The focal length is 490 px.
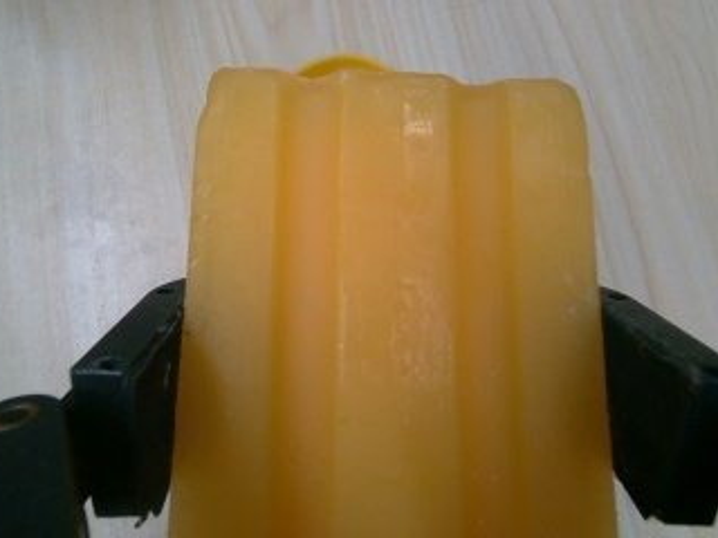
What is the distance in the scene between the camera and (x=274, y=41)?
21.3cm

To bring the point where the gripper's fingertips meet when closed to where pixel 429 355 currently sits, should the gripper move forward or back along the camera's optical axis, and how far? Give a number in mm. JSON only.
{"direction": "back", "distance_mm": 39}

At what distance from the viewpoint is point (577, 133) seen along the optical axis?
0.084 metres

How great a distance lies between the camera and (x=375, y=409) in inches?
2.83

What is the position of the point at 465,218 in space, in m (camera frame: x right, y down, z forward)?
(0.017, -0.008, 0.079)

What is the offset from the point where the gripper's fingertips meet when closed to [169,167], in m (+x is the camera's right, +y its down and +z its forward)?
(-0.082, -0.049, 0.086)

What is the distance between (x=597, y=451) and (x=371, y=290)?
0.042m

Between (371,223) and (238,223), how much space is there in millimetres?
21

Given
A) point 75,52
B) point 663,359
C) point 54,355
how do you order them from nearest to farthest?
1. point 663,359
2. point 54,355
3. point 75,52

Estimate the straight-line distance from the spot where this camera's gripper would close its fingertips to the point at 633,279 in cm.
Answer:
14.9

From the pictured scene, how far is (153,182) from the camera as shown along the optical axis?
19.7 cm

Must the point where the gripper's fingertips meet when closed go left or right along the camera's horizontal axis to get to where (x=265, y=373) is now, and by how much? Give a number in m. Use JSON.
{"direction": "left", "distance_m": 0.017}

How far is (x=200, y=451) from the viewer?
0.072m

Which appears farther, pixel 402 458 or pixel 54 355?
pixel 54 355

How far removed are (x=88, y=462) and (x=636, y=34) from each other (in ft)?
0.888

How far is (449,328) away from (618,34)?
221 mm

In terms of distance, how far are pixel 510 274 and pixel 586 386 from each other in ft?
0.068

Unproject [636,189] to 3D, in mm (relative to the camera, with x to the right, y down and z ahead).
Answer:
(120, -35, 217)

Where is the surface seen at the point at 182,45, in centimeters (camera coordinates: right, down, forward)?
(-7.7, -9.8, 20.9)

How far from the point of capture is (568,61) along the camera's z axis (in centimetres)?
22.5

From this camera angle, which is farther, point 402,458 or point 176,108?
point 176,108

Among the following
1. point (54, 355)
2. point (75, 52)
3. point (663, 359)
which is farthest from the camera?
point (75, 52)

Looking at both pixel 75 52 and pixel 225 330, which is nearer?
pixel 225 330

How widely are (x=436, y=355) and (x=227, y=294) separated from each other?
0.033 meters

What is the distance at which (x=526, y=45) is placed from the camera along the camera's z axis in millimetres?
224

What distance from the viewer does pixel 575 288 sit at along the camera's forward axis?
0.079 metres

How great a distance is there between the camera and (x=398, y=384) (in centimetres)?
7.3
